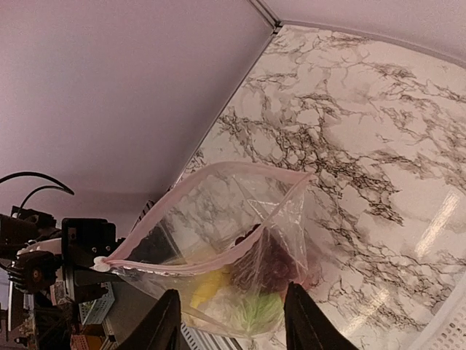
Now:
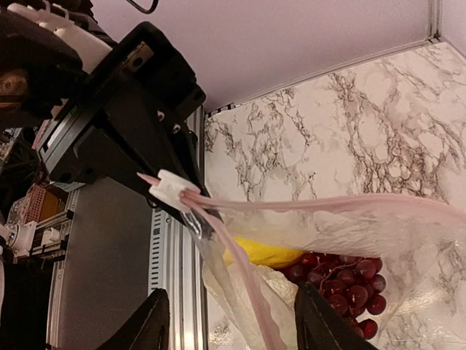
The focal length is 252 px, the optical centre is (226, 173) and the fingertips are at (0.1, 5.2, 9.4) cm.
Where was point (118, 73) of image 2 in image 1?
[69, 245]
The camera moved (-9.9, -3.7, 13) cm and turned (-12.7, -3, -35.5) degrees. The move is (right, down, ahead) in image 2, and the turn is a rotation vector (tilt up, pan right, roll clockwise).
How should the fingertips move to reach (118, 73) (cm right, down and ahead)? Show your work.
Same point in image 1: (69, 245)
Lens distortion: too large to triangulate
Depth by eye ≈ 11.0 cm
Right of the camera ≈ -5.4 cm
Down from the camera ≈ -4.9 cm
From the fingertips = (right, down, depth) - fingertips = (-5.4, -4.9, 11.0) - (0.1, 5.2, 9.4) = (-5.5, -10.1, 1.6) cm
Would the fingertips close on that exact spot? no
